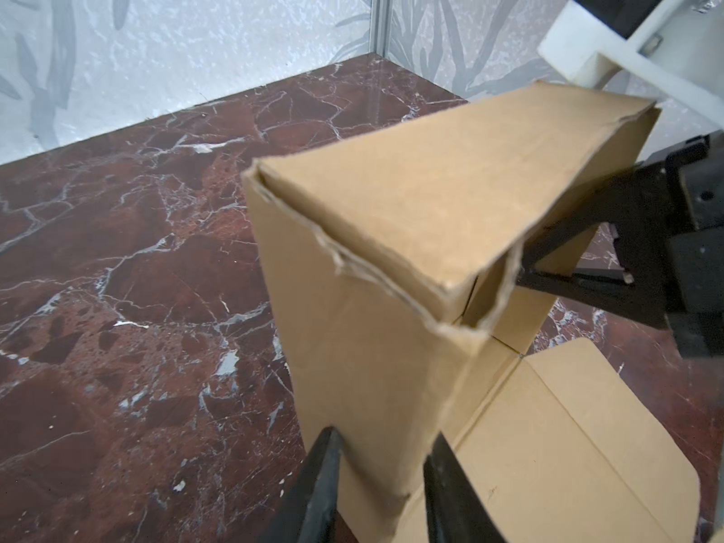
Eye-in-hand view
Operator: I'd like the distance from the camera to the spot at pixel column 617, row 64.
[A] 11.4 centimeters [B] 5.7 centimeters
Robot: [A]
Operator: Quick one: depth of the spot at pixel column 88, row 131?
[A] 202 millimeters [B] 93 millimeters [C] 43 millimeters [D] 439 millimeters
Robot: [D]
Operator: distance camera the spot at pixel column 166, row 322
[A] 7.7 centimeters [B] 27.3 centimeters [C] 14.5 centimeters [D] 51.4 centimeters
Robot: [B]
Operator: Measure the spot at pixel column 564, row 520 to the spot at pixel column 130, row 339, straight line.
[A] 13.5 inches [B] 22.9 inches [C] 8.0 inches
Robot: [A]
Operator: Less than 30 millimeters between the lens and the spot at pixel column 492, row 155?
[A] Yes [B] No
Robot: [B]
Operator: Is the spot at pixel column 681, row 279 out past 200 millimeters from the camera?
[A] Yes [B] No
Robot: [B]
